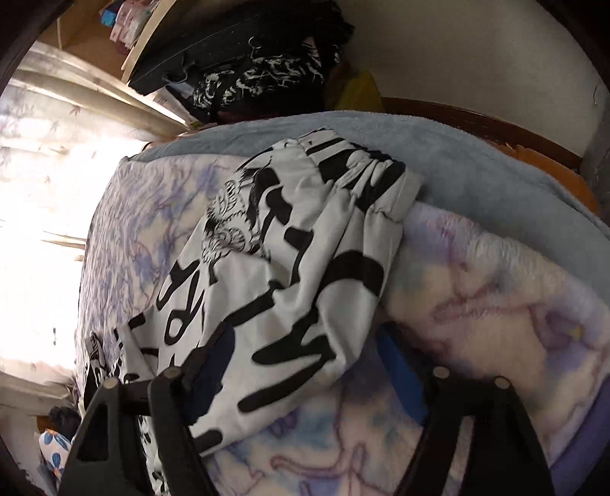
Prompt: Which one is farther, camera-wise: point (341, 64) or point (194, 210)? Answer in JSON.
Response: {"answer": "point (341, 64)"}

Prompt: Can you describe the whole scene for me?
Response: A white garment with bold black markings lies on a soft, pastel patterned blanket, with a grey-blue fabric edge behind it. Dark gripper fingers reach in from the bottom. Light comes through curtains on the left, and a dark bag-like item sits near the wall at the top.

Prompt: I need to know: is the spot at (476, 171) over 10 in from the camera? Answer in JSON.
Response: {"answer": false}

Prompt: Identify whichever of point (413, 319) and point (267, 179) lies farther from the camera. Answer in JSON.
Response: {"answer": "point (267, 179)"}

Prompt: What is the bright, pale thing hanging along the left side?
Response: A curtain with light coming through

Prompt: Give an estimate of the distance between point (194, 210) and the spot at (476, 171). [inches] Round it. Answer in JSON.
Response: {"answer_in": 10}

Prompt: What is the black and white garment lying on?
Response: A fuzzy, pastel patterned blanket

